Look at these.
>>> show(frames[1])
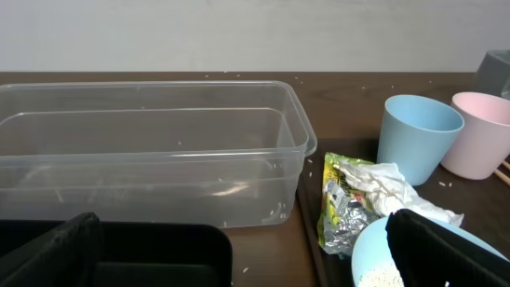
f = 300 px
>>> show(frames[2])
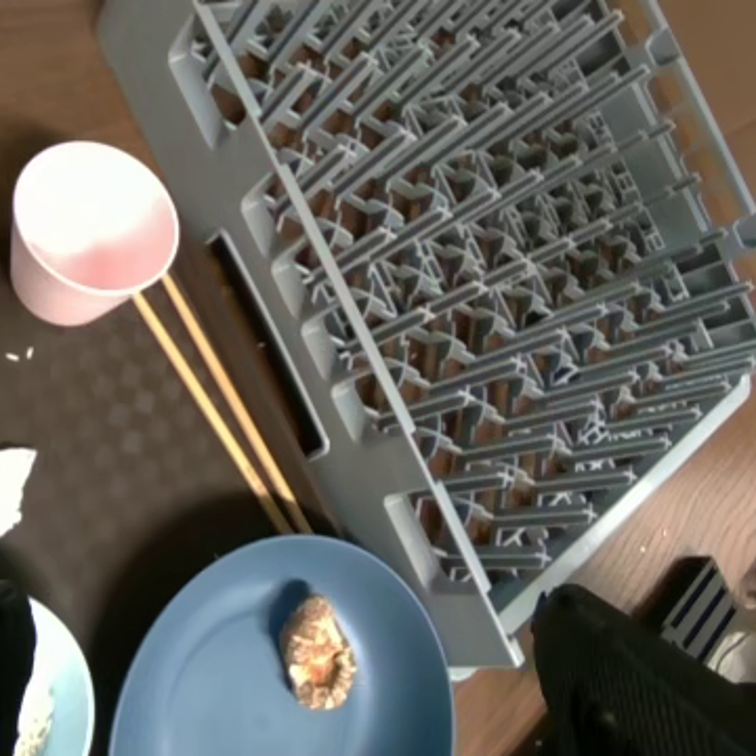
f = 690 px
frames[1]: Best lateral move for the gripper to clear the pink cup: left.
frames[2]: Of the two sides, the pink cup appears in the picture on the left.
